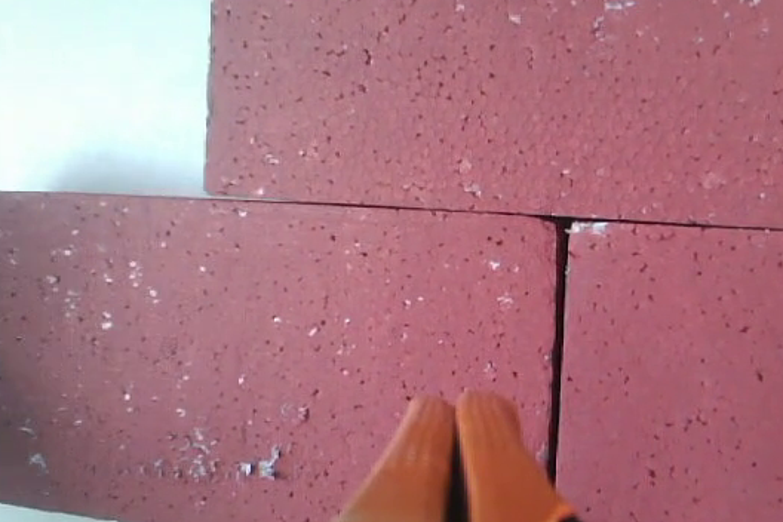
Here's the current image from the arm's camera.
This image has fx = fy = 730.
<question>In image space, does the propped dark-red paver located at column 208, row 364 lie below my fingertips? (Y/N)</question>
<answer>N.</answer>
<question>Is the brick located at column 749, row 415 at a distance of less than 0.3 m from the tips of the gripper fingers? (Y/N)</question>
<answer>Y.</answer>
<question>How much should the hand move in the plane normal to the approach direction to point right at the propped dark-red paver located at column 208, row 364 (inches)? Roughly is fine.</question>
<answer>3 in to the left, 2 in down.</answer>
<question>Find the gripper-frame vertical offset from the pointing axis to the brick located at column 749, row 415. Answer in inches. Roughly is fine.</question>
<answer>2 in down.</answer>
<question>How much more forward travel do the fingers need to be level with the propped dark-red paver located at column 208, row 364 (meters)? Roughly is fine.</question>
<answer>0.13 m.</answer>
